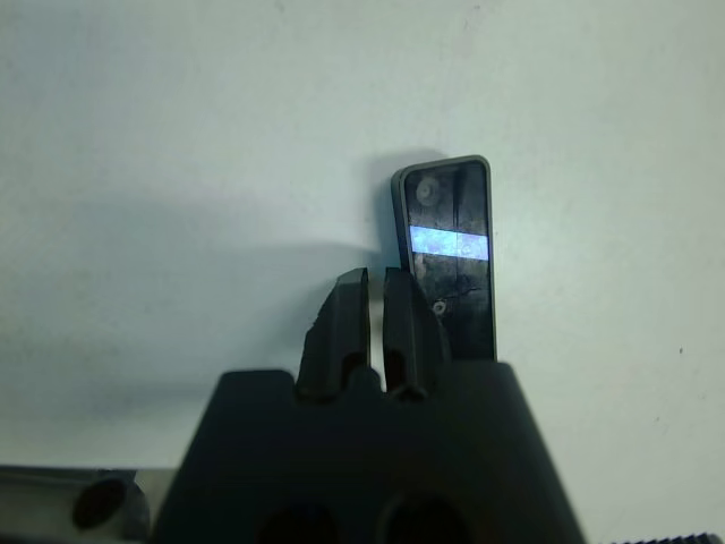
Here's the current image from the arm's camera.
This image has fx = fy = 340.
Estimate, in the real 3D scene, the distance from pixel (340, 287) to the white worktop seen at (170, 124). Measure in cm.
6.6 centimetres.
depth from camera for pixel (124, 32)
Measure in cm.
8.6 centimetres.
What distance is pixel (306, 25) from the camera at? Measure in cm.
9.3 centimetres.
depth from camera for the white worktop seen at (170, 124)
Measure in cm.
9.4 centimetres.
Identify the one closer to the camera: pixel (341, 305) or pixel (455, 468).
Pixel (455, 468).
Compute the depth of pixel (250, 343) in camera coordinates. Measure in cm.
11.8 centimetres.
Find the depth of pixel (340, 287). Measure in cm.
9.8 centimetres.
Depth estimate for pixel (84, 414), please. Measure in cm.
11.4 centimetres.
